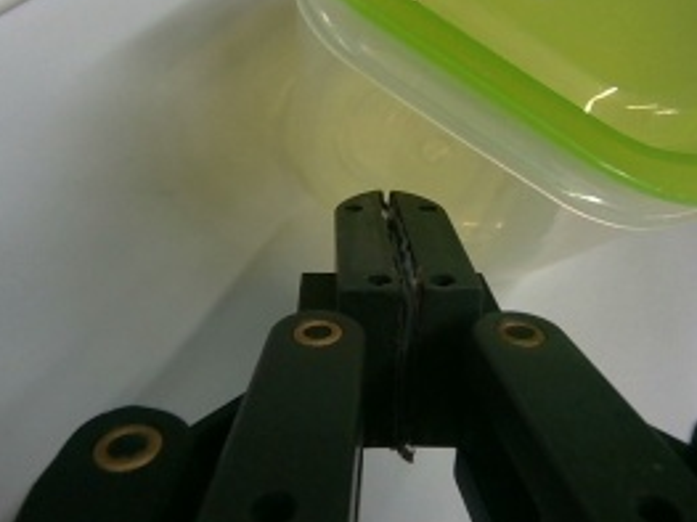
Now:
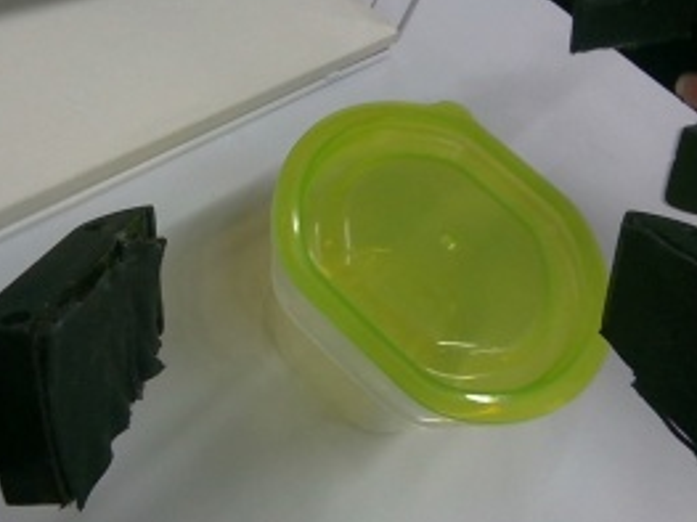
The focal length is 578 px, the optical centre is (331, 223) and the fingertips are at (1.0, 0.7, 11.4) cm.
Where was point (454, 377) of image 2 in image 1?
[660, 145]
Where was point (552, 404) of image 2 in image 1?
out of view
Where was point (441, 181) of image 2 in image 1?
out of view
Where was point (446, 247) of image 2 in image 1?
out of view
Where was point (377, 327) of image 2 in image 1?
[517, 64]
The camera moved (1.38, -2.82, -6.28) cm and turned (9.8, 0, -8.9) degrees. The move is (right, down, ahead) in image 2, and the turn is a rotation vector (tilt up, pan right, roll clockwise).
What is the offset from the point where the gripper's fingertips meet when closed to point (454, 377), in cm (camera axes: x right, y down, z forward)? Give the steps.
Same point in image 1: (660, 145)
Lens distortion: small
With the camera's turn undone = (660, 145) rotated by (-9.8, 0, 8.9) degrees = (660, 296)
Shift in x = 660 - 454 = 206 px
Pixels from centre = 660 - 331 = 329 px
Depth = (focal length · move right - pixels from centre · move ahead) / shift = (578 · 1.38 - 329 · (-6.28)) / 206 = (797.64 - (-2066.12)) / 206 = 2863.76 / 206 = 13.9 cm
Right of the camera = (x - centre x) · depth / focal length = (454 - 331) · 13.9 / 578 = 3.0 cm
Down from the camera = (y - centre y) · depth / focal length = (377 - 223) · 13.9 / 578 = 3.7 cm
From the fingertips = (right, down, depth) - fingertips = (3.0, 3.7, 13.9) - (1.0, 0.7, 11.4) = (2.0, 3.0, 2.5) cm
If I closed now, would that point be between the fingertips? no
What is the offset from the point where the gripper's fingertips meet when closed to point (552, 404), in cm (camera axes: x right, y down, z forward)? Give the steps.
Same point in image 1: out of view, so can't triangulate
Depth ≈ 14.2 cm
Right of the camera = (x - centre x) · depth / focal length = (552 - 331) · 14.2 / 578 = 5.4 cm
Down from the camera = (y - centre y) · depth / focal length = (404 - 223) · 14.2 / 578 = 4.4 cm
From the fingertips = (right, down, depth) - fingertips = (5.4, 4.4, 14.2) - (1.0, 0.7, 11.4) = (4.4, 3.7, 2.8) cm
If I closed now, would that point be between the fingertips? no
